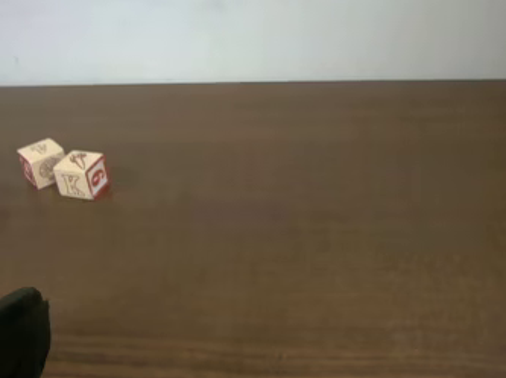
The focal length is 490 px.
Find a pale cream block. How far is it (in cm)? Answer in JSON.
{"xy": [81, 169], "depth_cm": 40.8}
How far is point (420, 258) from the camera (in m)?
0.350
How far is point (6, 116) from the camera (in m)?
0.560
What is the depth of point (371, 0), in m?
0.569
